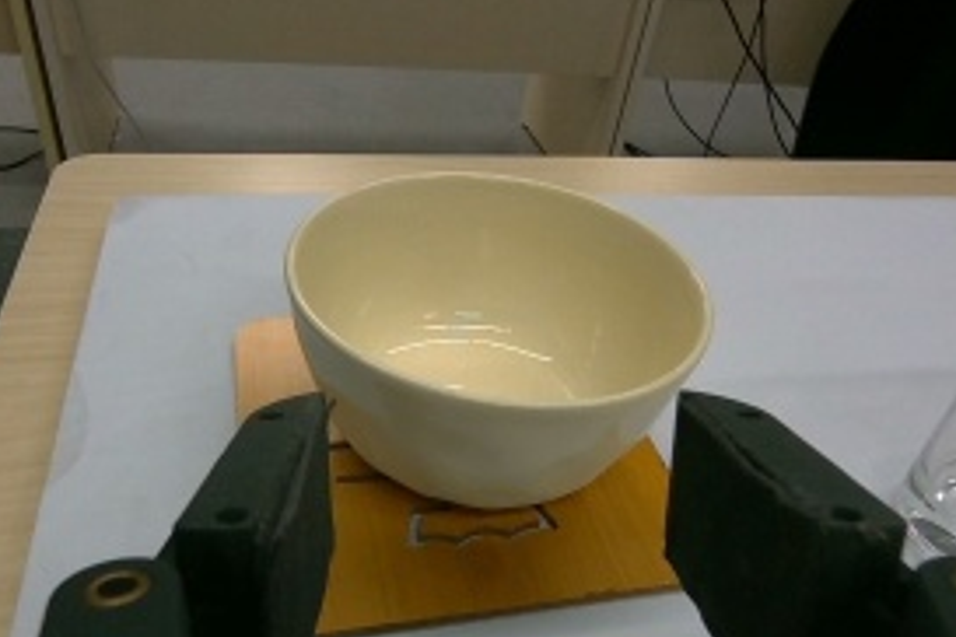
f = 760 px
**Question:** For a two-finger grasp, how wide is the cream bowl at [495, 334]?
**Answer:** 10.7cm

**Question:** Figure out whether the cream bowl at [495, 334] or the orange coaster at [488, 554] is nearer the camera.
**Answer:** the orange coaster

